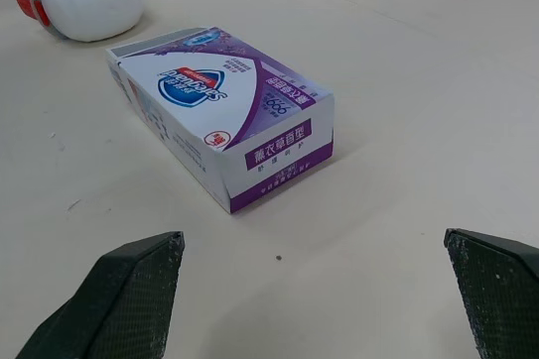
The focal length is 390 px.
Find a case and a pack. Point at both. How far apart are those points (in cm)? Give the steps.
Case: pixel (80, 3), depth ≈ 25.6 cm
Pack: pixel (222, 108), depth ≈ 16.3 cm
Gap across the image ≈ 14.6 cm
Depth gap = 25.6 − 16.3 = 9.3 cm
Total distance = √(gap across the image² + depth gap²) = √(14.6² + 9.3²) = 17.3 cm
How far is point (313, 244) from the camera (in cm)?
15.6
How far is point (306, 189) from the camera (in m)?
0.177
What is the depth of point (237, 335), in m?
0.126
